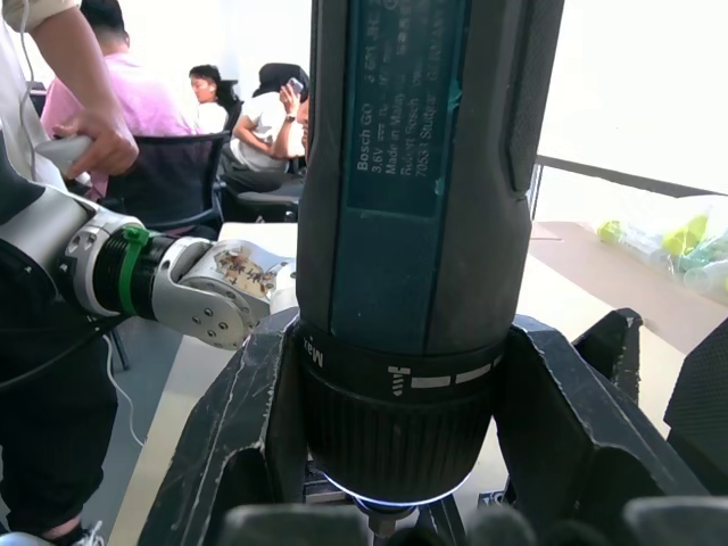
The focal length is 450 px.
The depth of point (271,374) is 6.5 cm.
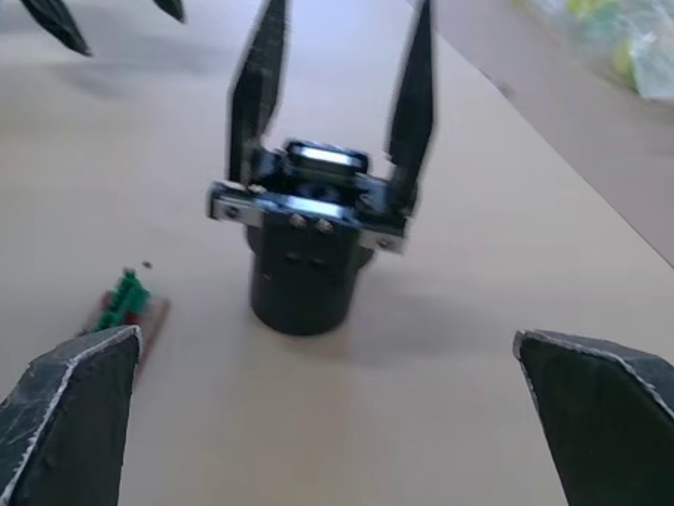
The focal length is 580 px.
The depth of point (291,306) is 23.4 cm.
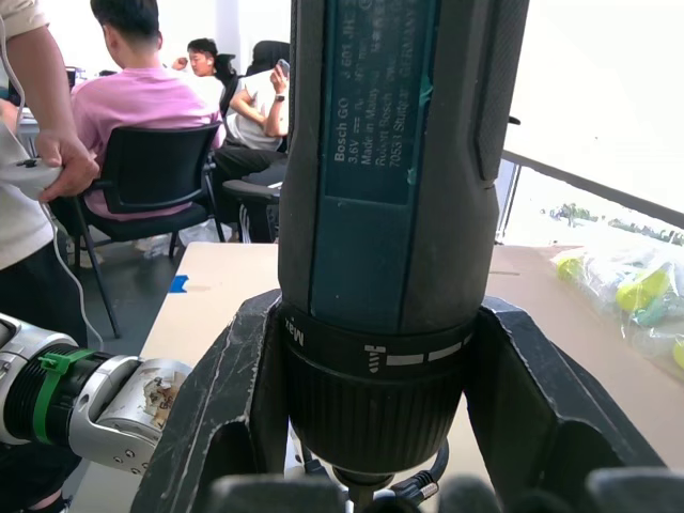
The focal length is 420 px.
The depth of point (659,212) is 90.4 cm.
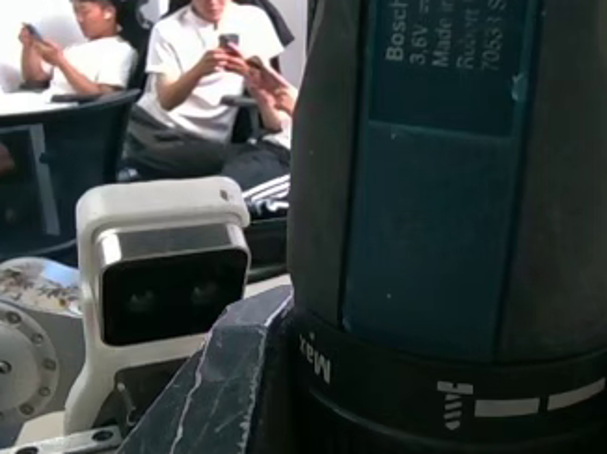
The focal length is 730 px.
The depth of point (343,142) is 6.7 cm.
